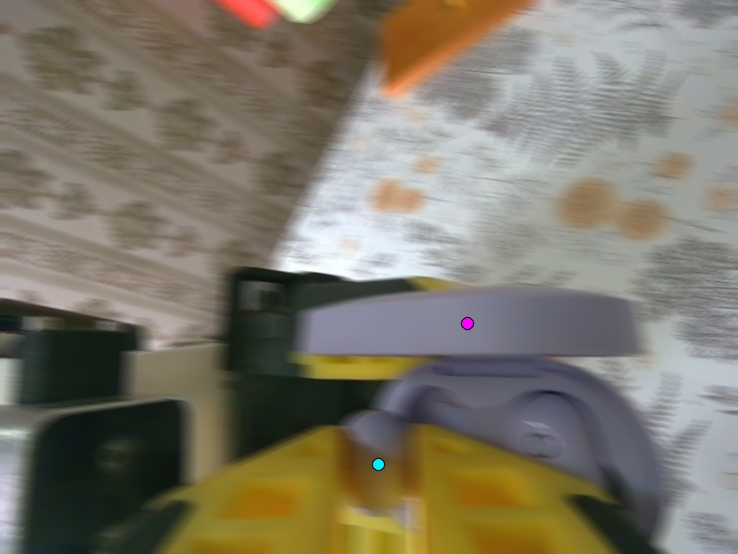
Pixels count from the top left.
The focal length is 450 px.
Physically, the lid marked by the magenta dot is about 5 cm in length.
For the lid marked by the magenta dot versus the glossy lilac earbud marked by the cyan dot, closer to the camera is the lid.
